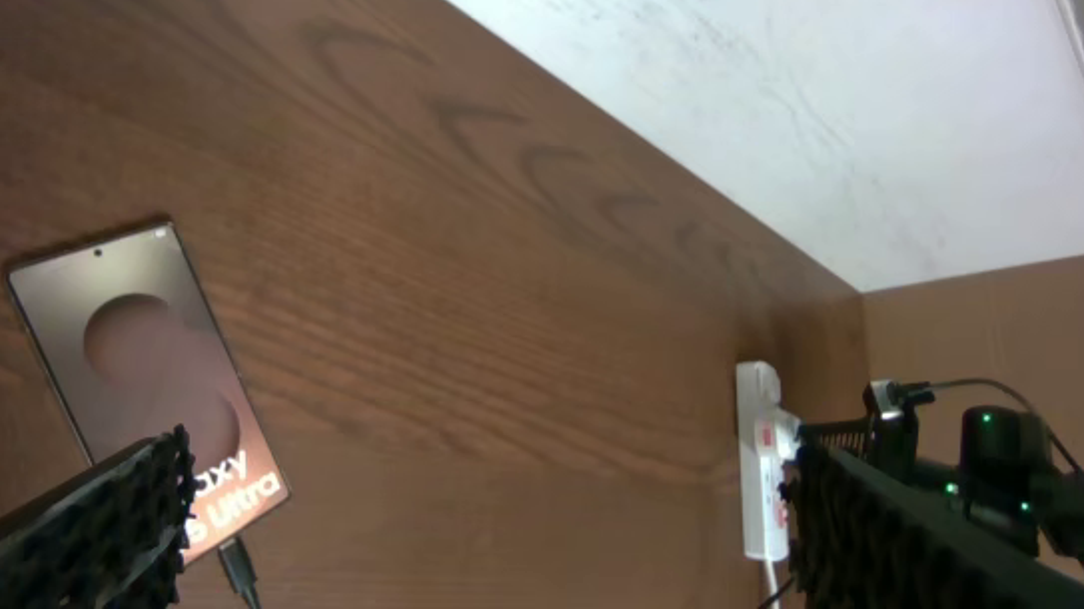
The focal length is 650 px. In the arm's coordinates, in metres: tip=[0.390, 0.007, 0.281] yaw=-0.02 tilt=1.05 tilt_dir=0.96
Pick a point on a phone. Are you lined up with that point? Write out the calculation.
Phone: pixel (110, 300)
Where the gripper would land, going straight down: (59, 480)
Offset right in the image ~ 0.002 m
Offset up in the image ~ 0.083 m
Image right, in the arm's axes = (cos(yaw), sin(yaw)) = (cos(-0.02), sin(-0.02)) = (1.000, -0.020)
Image up, in the arm's axes = (-sin(yaw), cos(yaw)) = (0.020, 1.000)
Move = offset right * image right + offset up * image up = 0.002 * (1.000, -0.020) + 0.083 * (0.020, 1.000) = (0.004, 0.083) m
New position = tip + move = (0.390, 0.007) + (0.004, 0.083) = (0.394, 0.090) m
Length of the move = sqrt(0.004**2 + 0.083**2) = 0.083 m
Lined up (within 0.02 m)? 0.083 >= 0.02, so no
